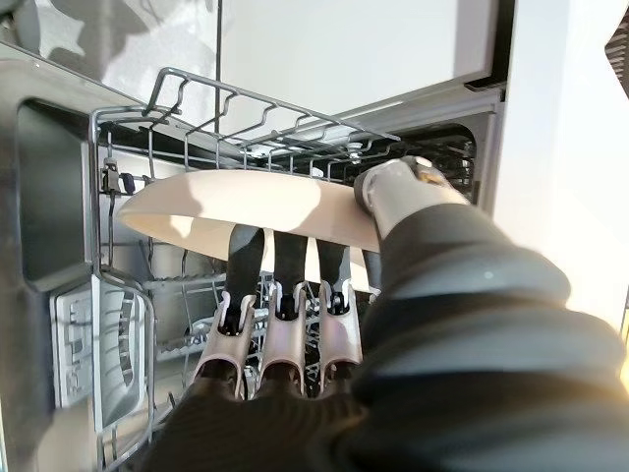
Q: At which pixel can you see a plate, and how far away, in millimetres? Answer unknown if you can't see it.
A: 246,207, 112 millimeters
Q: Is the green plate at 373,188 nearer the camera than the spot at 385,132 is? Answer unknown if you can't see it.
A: unknown
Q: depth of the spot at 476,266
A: 53 millimeters
